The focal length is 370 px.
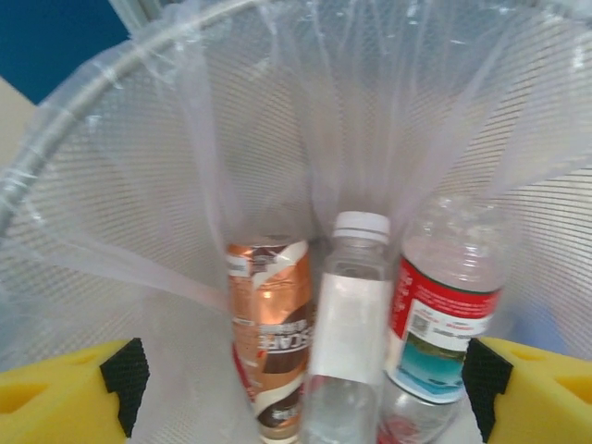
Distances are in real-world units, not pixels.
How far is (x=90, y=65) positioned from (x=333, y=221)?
0.182 m

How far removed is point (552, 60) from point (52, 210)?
19.6 cm

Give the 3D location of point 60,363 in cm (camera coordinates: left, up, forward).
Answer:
(5.0, -3.0, 7.7)

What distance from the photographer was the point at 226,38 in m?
0.149

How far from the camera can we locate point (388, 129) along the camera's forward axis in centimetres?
19.8

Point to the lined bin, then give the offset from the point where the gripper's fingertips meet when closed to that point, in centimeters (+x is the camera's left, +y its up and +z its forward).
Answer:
(120,184), offset (7.6, 5.1, 6.1)

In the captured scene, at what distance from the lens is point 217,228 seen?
8.93 inches

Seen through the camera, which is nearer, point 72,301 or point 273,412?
point 72,301

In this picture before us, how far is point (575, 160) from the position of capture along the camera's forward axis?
0.506 feet

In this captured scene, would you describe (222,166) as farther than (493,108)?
Yes

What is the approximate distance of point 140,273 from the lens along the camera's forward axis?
0.582 feet

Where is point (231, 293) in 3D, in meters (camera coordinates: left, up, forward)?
(0.045, -0.050, 0.254)

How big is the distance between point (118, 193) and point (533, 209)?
0.649 ft

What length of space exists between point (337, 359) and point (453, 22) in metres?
0.205

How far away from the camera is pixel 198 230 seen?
0.213 metres

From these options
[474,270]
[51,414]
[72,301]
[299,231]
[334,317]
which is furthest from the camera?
[299,231]

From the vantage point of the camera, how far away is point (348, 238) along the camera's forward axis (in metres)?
0.251

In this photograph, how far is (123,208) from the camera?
159 millimetres
